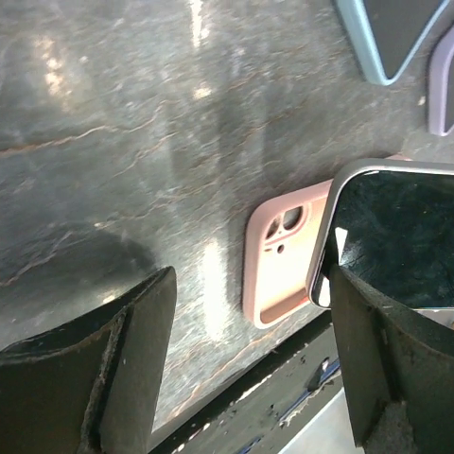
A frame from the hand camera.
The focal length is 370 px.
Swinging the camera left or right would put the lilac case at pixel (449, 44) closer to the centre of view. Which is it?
Right
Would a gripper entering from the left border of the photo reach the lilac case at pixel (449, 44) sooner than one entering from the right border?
No
